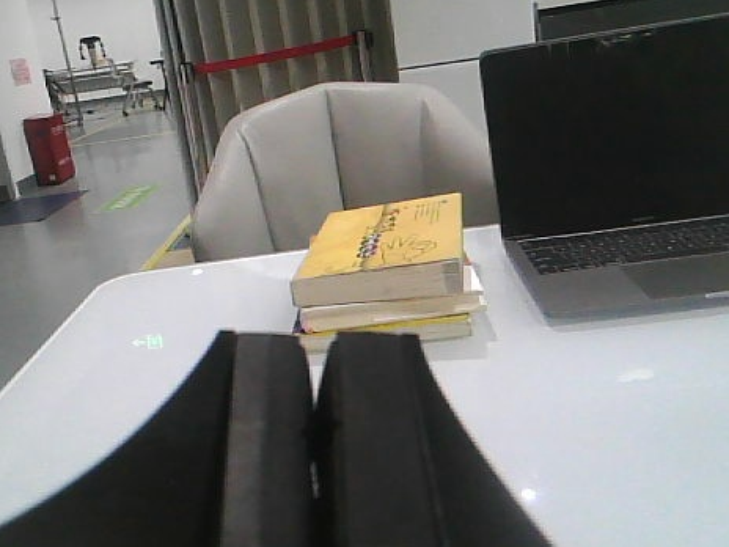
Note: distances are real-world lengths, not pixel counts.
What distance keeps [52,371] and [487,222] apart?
0.642 metres

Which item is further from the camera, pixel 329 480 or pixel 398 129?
pixel 398 129

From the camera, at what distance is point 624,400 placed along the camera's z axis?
0.533 metres

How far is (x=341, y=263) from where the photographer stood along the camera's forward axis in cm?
67.3

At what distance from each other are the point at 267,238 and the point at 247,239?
46 mm

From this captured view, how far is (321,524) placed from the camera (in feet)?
0.259

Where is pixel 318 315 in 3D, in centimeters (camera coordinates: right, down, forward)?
(-4.0, 3.5, 65.8)

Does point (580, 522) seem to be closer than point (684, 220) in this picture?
Yes

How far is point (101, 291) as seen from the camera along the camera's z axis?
90.0 cm

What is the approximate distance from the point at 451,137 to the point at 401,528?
43.73 inches

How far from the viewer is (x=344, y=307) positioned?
65.6 cm

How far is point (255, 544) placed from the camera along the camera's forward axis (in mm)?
75

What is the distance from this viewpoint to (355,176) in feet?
3.989

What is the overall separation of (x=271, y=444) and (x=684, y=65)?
0.831 metres

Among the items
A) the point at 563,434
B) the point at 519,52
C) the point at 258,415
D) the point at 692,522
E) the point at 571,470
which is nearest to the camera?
the point at 258,415

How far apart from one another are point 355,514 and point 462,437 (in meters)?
0.020

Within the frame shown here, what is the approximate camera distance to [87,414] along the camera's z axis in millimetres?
610

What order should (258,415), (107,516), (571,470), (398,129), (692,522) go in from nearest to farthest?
(107,516)
(258,415)
(692,522)
(571,470)
(398,129)

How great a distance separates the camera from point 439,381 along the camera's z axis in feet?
1.934

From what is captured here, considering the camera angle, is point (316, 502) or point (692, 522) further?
point (692, 522)

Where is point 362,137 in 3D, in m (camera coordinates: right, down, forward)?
(-0.003, -0.215, 1.206)

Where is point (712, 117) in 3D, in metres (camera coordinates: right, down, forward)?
(0.360, -0.163, 0.820)

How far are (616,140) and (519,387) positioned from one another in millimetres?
376
